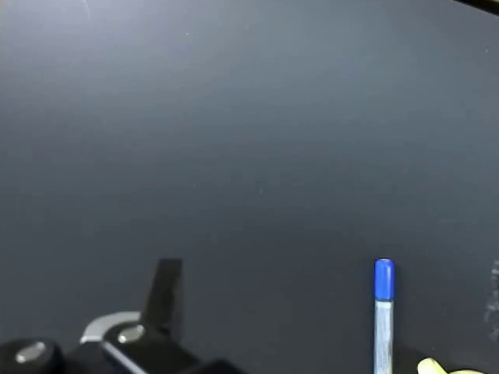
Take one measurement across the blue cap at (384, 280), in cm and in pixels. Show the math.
Physical span ≈ 4.0 cm
Edge pixels: (384, 259), (384, 300)
Span in pixels = 300 - 259 = 41 px
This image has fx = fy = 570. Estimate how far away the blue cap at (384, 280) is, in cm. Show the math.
Distance from the camera = focal length × physical span / span in pixels = 570 × 4.0 / 41 = 55.6 cm
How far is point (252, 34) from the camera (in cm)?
55.4
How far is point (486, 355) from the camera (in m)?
0.552
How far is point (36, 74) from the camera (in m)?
0.608
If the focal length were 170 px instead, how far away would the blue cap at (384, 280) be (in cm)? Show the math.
Distance from the camera = focal length × physical span / span in pixels = 170 × 4.0 / 41 = 16.6 cm
